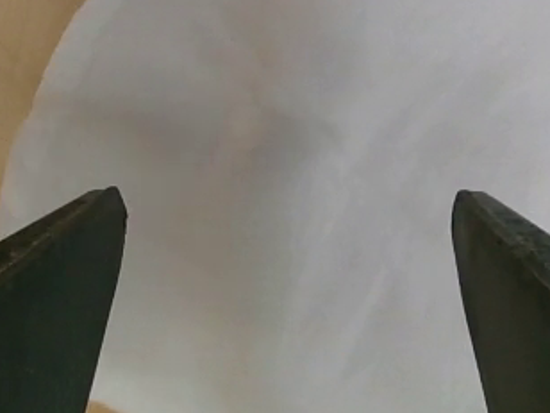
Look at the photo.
[INFO] distance camera to pixel (x=13, y=2): 6.8 in
[INFO] spatial distance pixel (x=13, y=2) to pixel (x=13, y=210): 2.2 in
[INFO] pixel (x=13, y=210) distance from lens: 7.5 in
